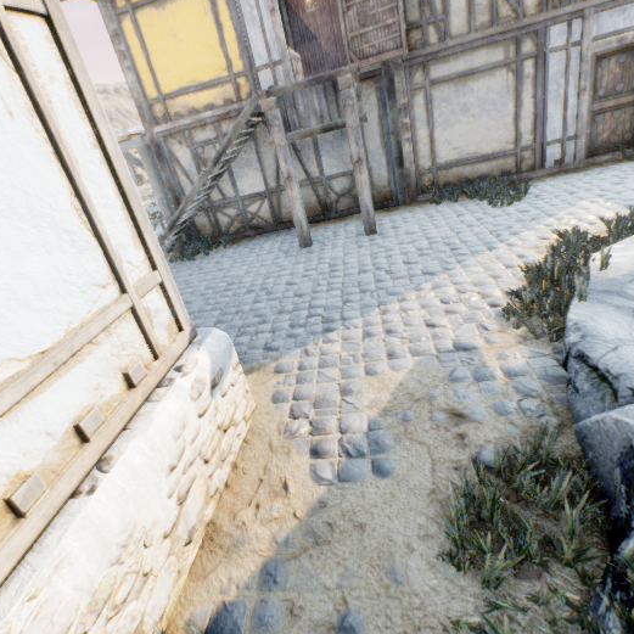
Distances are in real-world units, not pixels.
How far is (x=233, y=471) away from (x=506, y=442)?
2.18 m

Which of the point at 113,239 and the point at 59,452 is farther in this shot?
the point at 113,239

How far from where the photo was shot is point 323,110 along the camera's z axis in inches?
277

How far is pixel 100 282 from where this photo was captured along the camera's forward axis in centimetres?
247

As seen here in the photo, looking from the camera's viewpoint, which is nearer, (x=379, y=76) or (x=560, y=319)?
(x=560, y=319)

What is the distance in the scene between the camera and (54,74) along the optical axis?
2257mm

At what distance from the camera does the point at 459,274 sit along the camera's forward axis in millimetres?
5631

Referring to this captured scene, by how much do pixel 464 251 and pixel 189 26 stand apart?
7.46m

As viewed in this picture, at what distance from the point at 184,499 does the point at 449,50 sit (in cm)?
927

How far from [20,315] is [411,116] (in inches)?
346

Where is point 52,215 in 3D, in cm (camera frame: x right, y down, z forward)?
(-154, -59, 216)

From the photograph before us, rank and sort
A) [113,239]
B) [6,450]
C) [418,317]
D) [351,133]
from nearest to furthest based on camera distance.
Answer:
[6,450] < [113,239] < [418,317] < [351,133]

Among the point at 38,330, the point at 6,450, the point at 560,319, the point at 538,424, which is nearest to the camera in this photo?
the point at 6,450

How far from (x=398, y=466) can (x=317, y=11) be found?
45.9ft

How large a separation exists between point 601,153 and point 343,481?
31.6ft

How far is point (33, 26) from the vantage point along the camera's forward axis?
2.14 m

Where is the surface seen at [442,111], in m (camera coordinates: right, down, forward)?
(2.72, -4.50, 8.54)

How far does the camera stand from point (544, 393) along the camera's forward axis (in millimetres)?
3389

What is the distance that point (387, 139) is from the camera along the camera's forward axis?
881cm

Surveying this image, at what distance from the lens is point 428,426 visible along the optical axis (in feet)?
10.9

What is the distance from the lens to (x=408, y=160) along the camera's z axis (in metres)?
9.06

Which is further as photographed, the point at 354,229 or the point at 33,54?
the point at 354,229

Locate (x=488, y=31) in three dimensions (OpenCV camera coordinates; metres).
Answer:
(3.39, -5.69, 7.77)
